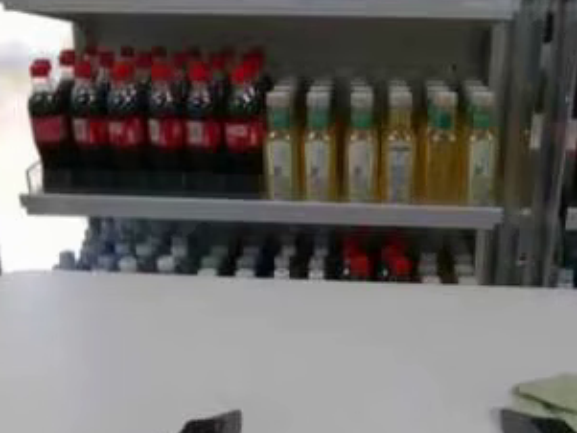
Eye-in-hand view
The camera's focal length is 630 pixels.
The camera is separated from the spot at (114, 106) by 116.9cm.
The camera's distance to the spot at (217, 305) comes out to 59.5cm.
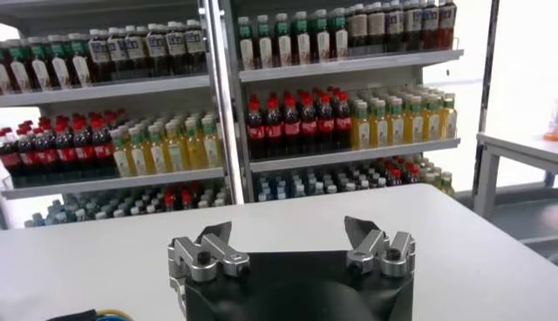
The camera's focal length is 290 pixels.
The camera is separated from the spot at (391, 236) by 47.8cm.
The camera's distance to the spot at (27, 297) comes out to 41.7cm.
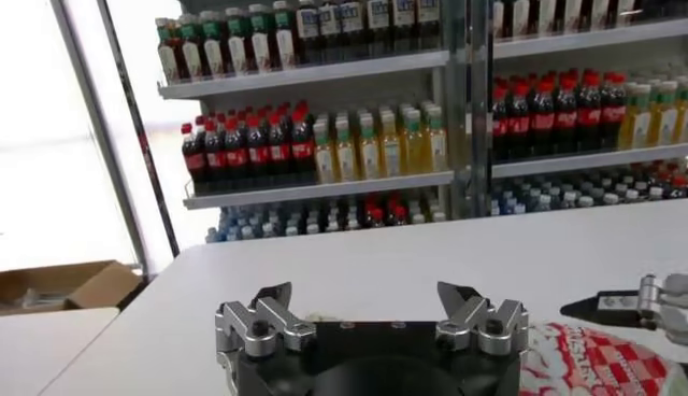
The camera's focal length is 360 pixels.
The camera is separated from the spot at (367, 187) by 114.2cm.
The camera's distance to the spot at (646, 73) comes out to 122.4cm.
